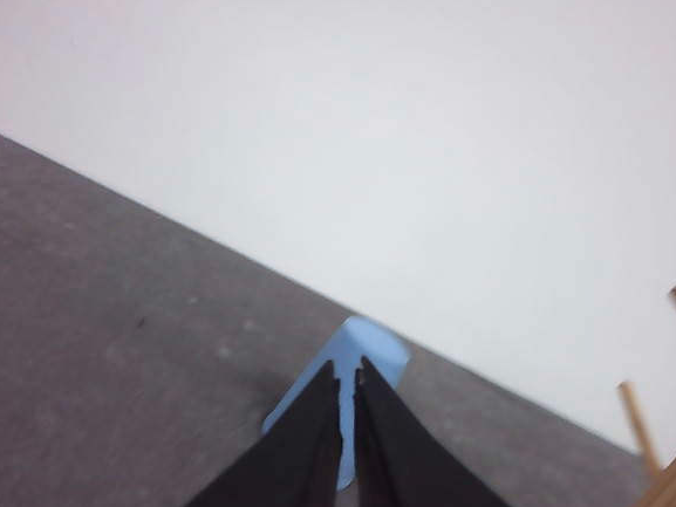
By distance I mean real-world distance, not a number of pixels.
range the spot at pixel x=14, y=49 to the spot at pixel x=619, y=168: 800 millimetres.
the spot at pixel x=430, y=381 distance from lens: 699 millimetres.
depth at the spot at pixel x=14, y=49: 657 millimetres.
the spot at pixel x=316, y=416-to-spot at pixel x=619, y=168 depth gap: 640 millimetres.
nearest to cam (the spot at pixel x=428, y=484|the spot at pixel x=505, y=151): The spot at pixel x=428, y=484.
